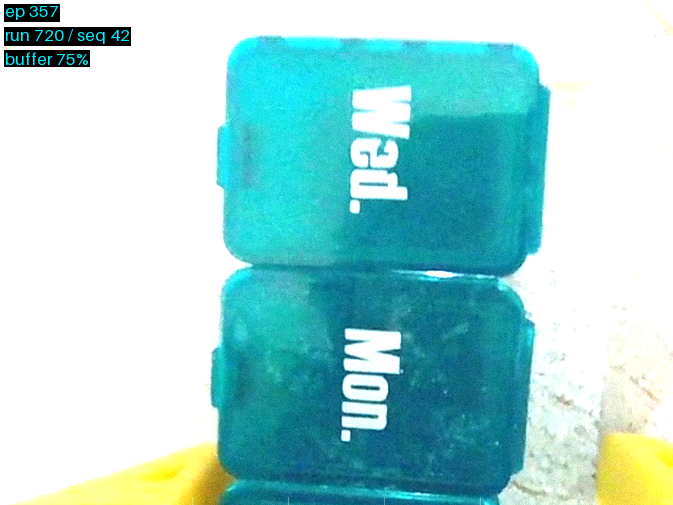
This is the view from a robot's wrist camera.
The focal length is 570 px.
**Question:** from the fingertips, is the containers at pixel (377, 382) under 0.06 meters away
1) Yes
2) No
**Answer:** 1) Yes

